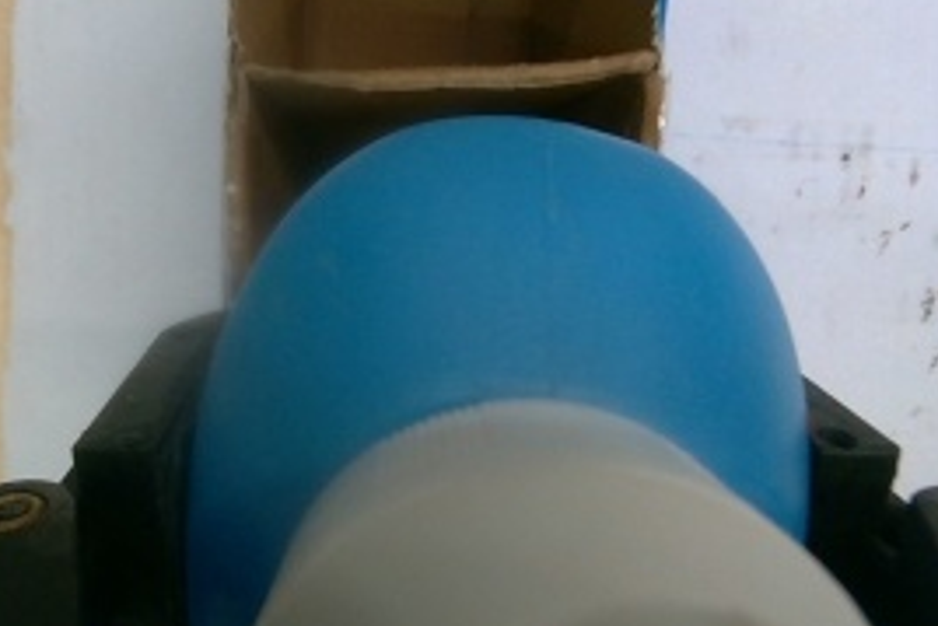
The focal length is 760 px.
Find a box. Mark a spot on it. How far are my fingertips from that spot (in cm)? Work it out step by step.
Where the fingertips would meet: pixel (436, 366), depth ≈ 11.4 cm
Box: pixel (428, 8), depth ≈ 32.6 cm
Forward = object depth - fingertip depth = 32.6 - 11.4 = 21.2 cm
Right of the fingertips ≈ 1.5 cm
Down from the fingertips ≈ -13.9 cm
Total distance = √(forward² + right² + down²) = √(21.2² + 1.5² + (-13.9)²) = 25.4 cm
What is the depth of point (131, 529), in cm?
8.7
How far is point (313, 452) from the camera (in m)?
0.080
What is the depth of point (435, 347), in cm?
8.0
